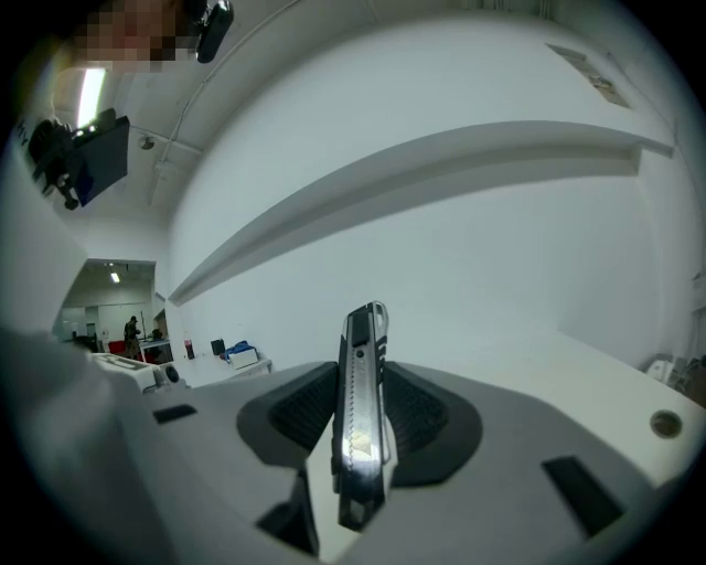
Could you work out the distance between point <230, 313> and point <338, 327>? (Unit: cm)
The Euclidean distance from point <230, 313> to point <338, 327> measures 112.0 centimetres.
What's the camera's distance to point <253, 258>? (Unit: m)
Looking through the camera, point <253, 258> is about 1.022 metres away.
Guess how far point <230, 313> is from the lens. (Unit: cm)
Point <230, 313> lies at roughly 123.2 centimetres from the camera.
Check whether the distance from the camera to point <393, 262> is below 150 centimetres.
yep
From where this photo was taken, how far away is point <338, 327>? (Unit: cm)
Along the camera's viewing axis, point <338, 327> is 73.9 centimetres out.
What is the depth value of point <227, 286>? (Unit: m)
The range from the camera to point <227, 286> is 1.229 metres.
